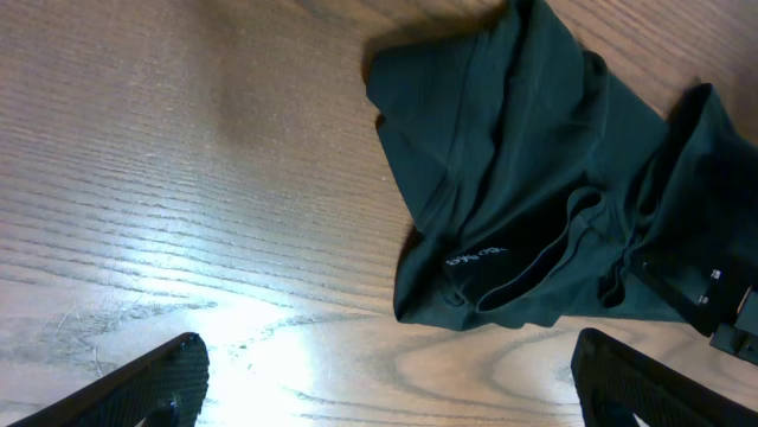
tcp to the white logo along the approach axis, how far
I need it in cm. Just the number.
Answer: 17.0
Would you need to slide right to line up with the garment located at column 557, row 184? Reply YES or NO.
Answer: YES.
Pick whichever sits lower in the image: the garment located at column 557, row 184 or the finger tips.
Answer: The finger tips.
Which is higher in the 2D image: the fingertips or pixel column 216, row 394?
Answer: The fingertips.
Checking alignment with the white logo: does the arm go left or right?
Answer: right
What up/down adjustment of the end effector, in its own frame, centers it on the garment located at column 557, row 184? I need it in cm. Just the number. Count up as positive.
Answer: -3.6
